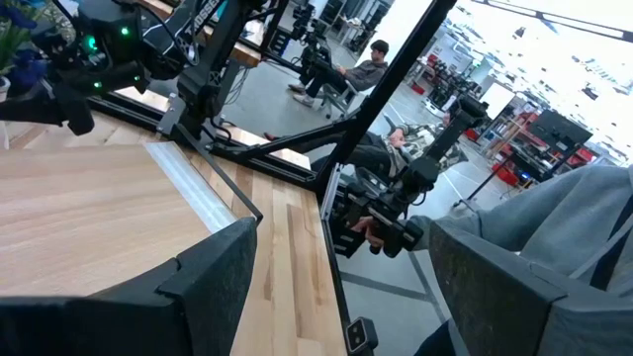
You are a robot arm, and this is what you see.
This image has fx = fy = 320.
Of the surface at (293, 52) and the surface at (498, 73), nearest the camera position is the surface at (293, 52).
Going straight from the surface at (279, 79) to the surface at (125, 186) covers 4.25 m.
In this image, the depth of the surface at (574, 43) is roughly 3.99 m.
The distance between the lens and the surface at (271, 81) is 4.20 m.
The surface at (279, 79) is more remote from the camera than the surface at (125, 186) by 4.01 m.
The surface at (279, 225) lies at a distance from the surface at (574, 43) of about 5.00 m.
